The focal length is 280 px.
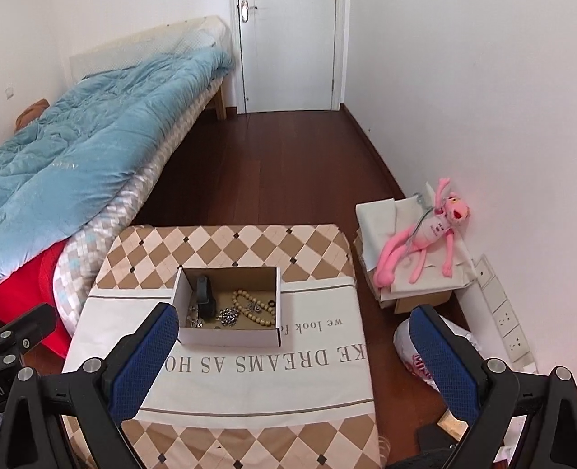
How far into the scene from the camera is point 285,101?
2334 millimetres

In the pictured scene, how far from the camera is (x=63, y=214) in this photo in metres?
0.531

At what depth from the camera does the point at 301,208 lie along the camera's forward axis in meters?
1.411

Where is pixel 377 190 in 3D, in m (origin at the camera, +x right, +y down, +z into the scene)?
(0.509, -0.250, 1.523)

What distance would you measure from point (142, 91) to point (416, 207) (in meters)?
1.535

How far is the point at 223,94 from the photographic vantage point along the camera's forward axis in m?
2.215

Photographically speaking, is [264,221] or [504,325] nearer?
[504,325]

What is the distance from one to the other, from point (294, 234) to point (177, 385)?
40.3 cm

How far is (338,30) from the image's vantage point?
1.842 metres

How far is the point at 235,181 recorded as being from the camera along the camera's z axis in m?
1.589

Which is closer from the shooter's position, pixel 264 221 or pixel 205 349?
pixel 205 349

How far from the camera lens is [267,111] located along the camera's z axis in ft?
7.843

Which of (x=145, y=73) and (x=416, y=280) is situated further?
(x=145, y=73)

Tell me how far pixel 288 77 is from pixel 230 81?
50.6cm

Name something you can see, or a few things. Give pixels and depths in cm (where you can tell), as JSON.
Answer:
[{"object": "small tabletop", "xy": [223, 429], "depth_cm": 34.0}, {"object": "printed cloth", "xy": [250, 384], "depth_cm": 39.6}, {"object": "dark band", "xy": [205, 296]}, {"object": "open cardboard box", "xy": [230, 337], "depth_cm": 41.4}, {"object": "wooden bead bracelet", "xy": [253, 307]}]

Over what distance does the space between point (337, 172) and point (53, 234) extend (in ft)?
4.865

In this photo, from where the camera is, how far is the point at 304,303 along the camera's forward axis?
0.506 meters

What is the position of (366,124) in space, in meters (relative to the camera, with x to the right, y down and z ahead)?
(0.552, -0.770, 1.805)
